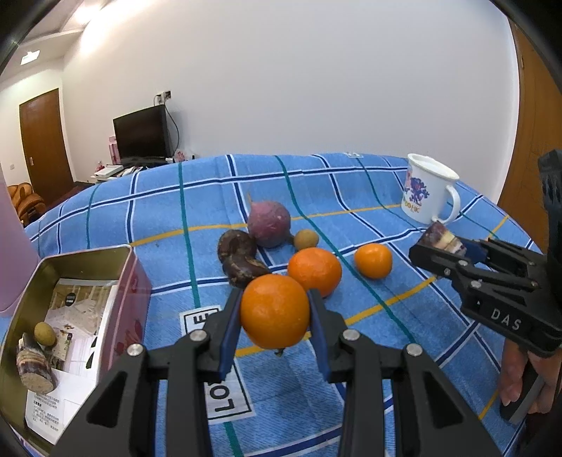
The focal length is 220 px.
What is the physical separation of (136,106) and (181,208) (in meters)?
2.014

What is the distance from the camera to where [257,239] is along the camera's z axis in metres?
0.220

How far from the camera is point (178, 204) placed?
10.35 inches

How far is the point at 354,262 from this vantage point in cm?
21.5

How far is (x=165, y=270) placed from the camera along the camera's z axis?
20.1cm

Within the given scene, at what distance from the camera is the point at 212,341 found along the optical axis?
0.074 metres

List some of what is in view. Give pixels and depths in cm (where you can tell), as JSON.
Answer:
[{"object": "purple round root", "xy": [269, 223], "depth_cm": 21.2}, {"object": "open pink tin", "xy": [88, 257]}, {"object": "longan", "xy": [45, 333]}]

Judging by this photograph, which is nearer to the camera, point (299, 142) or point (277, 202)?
point (277, 202)

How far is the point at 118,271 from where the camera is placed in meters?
0.175

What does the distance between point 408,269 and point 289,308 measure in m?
0.185

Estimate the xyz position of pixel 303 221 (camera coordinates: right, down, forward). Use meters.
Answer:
(0.036, -0.024, 0.278)

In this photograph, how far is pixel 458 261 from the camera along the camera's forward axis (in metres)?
0.102

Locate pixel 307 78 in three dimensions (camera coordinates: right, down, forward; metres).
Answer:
(0.183, -0.922, 0.955)

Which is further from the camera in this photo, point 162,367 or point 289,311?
point 289,311

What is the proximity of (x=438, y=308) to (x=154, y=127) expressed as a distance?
1857 mm

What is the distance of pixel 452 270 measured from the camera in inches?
4.11

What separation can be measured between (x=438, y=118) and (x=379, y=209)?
108.5 centimetres

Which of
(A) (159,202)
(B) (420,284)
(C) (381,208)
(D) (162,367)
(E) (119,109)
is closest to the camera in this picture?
(D) (162,367)
